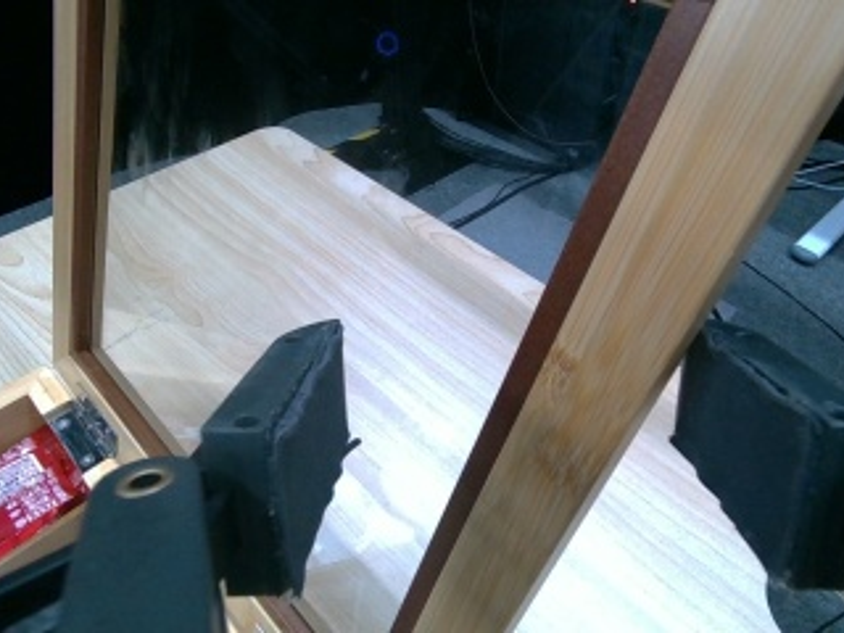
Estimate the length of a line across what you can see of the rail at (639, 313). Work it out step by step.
Actual size ~ 2.4 cm
Edges: (557, 263), (688, 343)
Size in the image = sqrt((688 - 557)**2 + (343 - 263)**2) = 153 px
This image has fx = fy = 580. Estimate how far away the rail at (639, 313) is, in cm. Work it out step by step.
Distance = focal length * actual size / size in the image = 580 * 2.4 / 153 = 9.1 cm
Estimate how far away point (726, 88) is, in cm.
7.5
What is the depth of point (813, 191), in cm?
165.5
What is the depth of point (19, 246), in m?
0.415
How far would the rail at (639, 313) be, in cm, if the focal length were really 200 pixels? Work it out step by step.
Distance = focal length * actual size / size in the image = 200 * 2.4 / 153 = 3.1 cm
